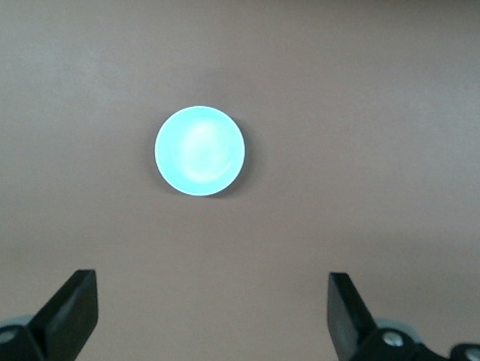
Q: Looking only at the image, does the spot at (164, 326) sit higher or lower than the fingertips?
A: lower
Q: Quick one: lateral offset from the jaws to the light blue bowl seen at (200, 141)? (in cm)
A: left by 4.5 centimeters
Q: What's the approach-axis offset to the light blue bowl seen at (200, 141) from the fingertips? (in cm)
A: around 40.4 centimeters
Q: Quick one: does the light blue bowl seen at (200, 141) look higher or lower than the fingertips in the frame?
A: higher
